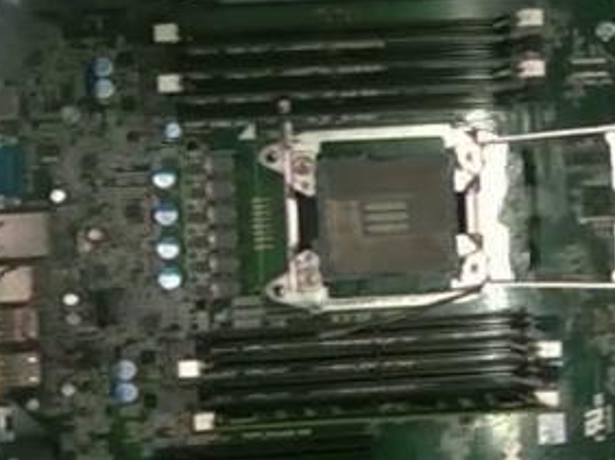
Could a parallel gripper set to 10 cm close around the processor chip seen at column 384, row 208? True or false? True.
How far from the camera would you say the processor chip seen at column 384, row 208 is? 14.1 in.
